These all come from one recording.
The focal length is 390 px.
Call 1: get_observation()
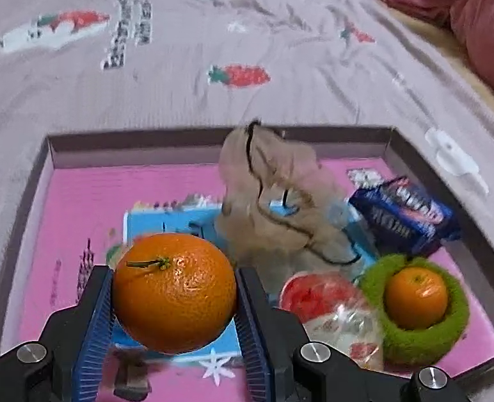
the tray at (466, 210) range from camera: 0.27 metres
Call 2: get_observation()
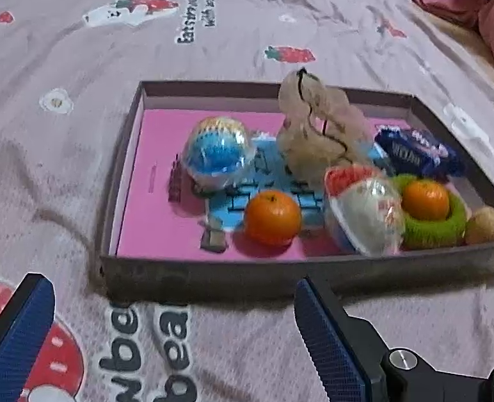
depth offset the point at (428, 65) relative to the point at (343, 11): -0.14 metres
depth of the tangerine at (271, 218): 0.25 metres
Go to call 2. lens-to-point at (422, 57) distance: 0.59 metres
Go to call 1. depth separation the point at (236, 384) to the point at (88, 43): 0.26 metres
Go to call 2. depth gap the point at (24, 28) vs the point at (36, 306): 0.38 metres
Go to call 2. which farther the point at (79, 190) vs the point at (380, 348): the point at (79, 190)
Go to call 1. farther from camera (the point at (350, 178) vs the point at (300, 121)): the point at (300, 121)
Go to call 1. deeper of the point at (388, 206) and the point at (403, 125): the point at (403, 125)
